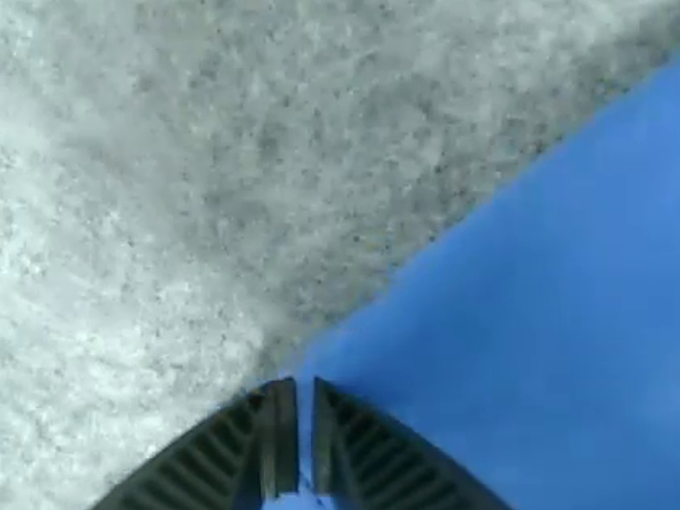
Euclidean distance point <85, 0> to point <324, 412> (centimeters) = 8.5
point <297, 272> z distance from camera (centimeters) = 14.2
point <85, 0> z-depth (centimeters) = 13.3
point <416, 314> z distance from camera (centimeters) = 13.5
